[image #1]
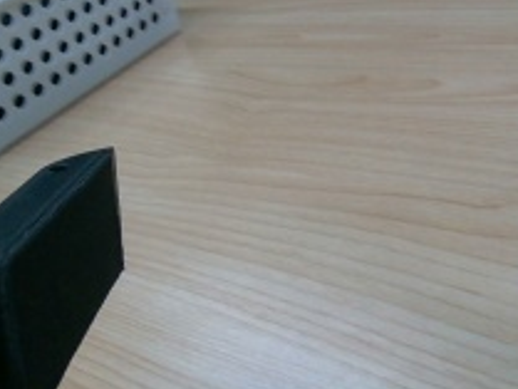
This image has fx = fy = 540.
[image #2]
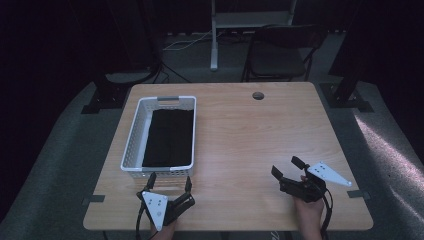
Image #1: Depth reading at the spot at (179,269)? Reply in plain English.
Roughly 21.0 centimeters from the viewpoint.
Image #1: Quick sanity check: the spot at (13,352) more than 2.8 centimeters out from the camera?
yes
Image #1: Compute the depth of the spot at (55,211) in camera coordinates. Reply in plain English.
That's 7.6 centimeters.
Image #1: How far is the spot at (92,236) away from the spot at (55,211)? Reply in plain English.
1.3 centimeters
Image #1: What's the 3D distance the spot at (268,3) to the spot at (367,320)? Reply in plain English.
I get 35.5 centimeters.
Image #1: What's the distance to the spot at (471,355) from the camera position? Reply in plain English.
Close to 15.3 centimeters.
